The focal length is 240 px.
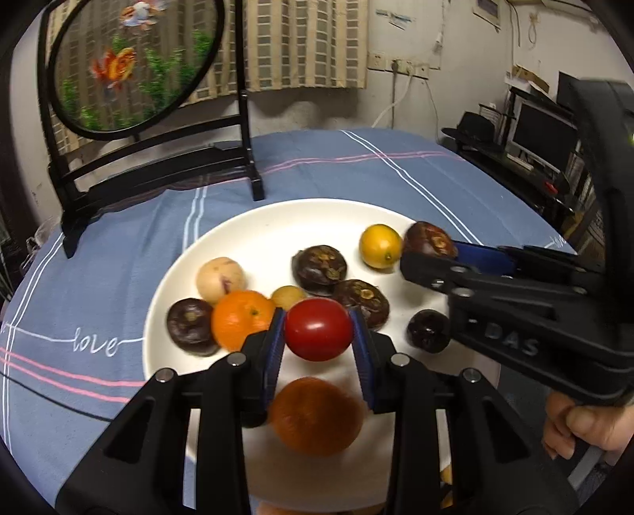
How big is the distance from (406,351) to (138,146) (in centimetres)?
41.3

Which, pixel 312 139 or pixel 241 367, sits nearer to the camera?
pixel 241 367

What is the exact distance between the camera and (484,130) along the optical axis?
83.1 cm

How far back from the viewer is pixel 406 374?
0.066 m

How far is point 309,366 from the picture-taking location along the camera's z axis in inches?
5.87

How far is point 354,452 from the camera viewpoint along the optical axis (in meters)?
0.104

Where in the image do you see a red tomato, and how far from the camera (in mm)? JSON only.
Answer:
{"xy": [318, 334], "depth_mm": 97}

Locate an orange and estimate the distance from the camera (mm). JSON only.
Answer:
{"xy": [315, 416], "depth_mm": 89}

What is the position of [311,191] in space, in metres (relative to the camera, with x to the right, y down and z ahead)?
(-0.007, -0.080, 0.318)

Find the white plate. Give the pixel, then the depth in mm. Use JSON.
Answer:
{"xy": [246, 226], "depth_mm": 226}

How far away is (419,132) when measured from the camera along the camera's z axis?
1055mm

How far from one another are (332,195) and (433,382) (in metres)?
0.270

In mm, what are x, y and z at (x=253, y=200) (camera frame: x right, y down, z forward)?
(-86, -69, 319)

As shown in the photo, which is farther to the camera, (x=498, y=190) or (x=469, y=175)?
(x=469, y=175)

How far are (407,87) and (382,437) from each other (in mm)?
1245

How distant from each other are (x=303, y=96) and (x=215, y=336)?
3.247 ft

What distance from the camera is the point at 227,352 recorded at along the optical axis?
15.3 cm

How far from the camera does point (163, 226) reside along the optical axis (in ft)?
0.857

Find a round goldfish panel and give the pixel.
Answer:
[131,67]

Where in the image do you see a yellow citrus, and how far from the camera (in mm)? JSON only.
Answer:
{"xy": [379, 246], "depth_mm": 193}

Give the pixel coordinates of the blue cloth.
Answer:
(99, 277)

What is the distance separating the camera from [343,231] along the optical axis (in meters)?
0.239

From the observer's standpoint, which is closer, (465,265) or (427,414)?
(427,414)
